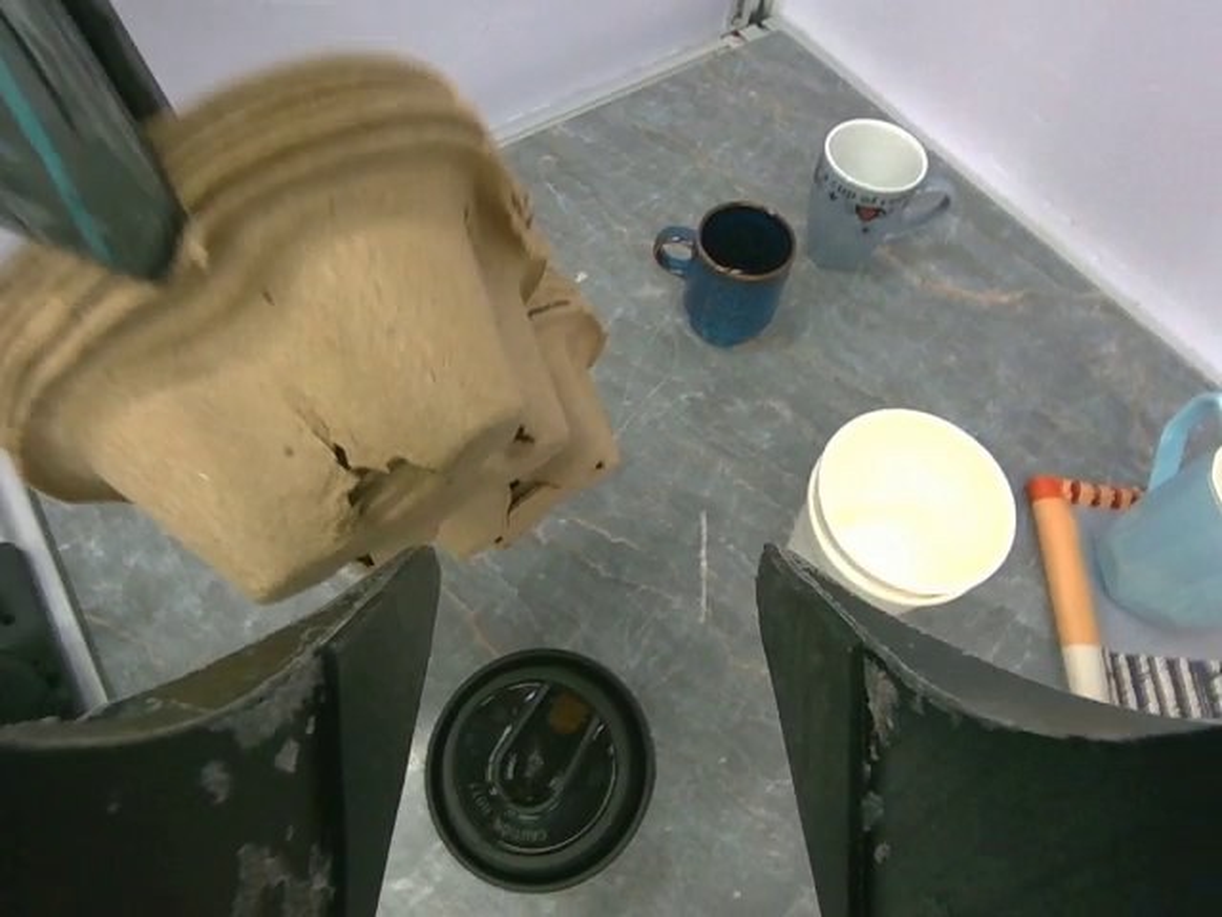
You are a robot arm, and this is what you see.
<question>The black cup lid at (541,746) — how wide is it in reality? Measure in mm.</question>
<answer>Around 87 millimetres.</answer>
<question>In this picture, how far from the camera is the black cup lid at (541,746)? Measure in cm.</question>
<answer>Around 28.3 centimetres.</answer>
